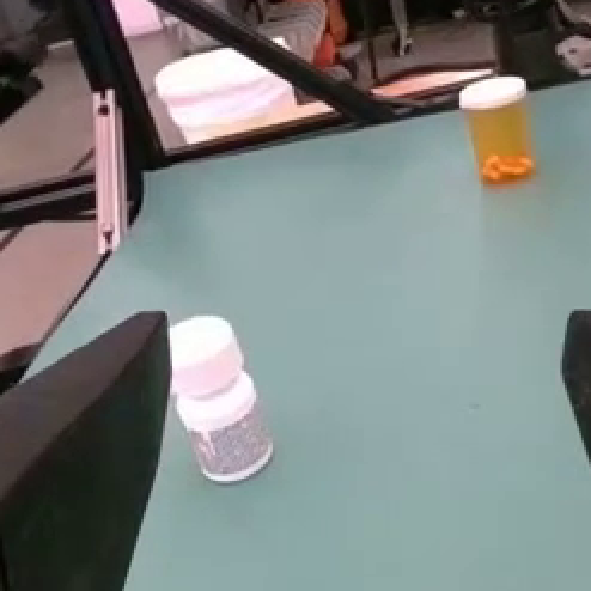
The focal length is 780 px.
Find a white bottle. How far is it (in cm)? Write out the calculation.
Pixel: (209, 381)
Opposite edges: (189, 319), (243, 480)
Size in pixels = sqrt((243 - 189)**2 + (480 - 319)**2) = 170 px
Actual size ~ 7.4 cm
Distance from the camera = focal length * actual size / size in pixels = 780 * 7.4 / 170 = 34.0 cm
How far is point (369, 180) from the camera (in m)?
0.61
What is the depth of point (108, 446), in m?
0.08
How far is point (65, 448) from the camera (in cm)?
7.1
